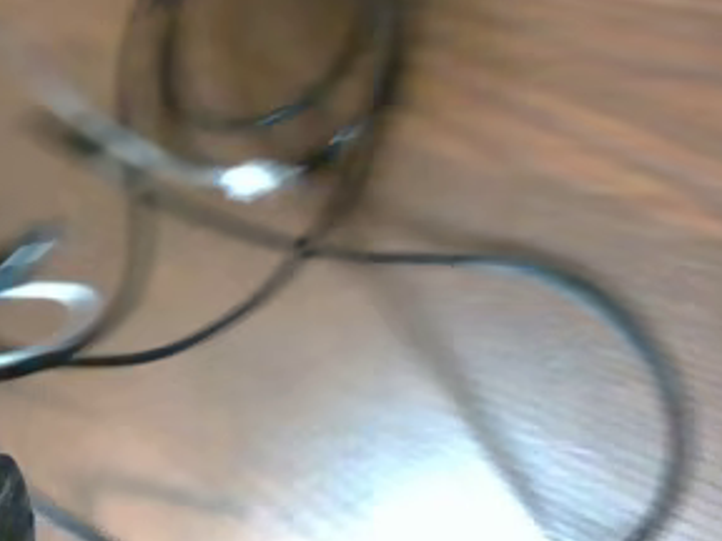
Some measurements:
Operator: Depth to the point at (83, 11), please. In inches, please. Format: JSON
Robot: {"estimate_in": 17.7}
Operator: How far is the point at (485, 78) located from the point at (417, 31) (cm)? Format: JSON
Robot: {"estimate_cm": 4.0}
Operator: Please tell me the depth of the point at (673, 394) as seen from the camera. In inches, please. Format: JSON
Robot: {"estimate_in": 11.5}
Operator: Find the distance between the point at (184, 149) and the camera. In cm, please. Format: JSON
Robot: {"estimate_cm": 40.8}
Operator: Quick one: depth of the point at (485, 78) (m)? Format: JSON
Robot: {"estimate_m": 0.336}
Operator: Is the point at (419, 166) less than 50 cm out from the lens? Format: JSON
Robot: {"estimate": true}
